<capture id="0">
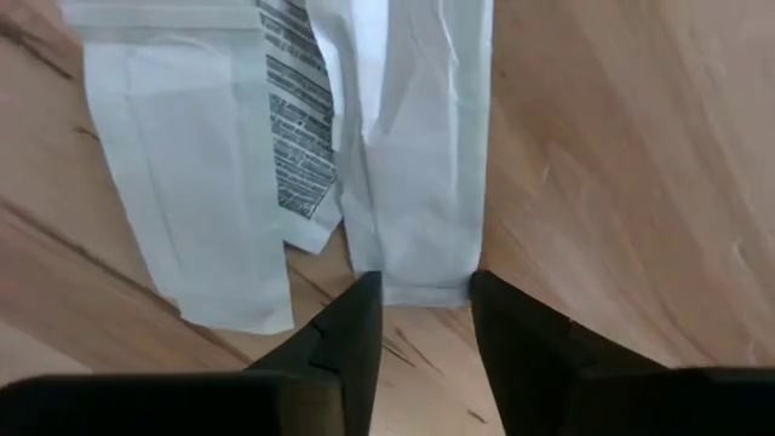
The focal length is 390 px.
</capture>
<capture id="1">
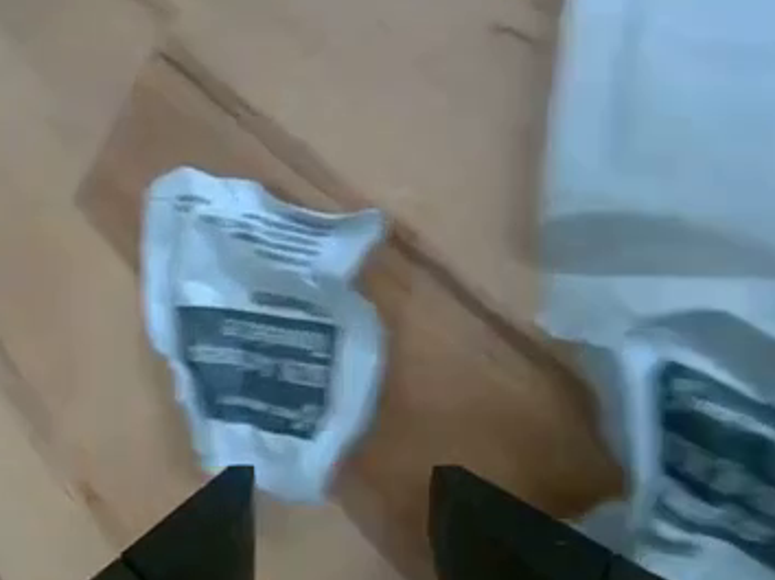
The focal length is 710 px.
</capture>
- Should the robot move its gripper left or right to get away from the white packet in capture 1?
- right
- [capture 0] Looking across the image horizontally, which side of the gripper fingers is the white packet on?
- left
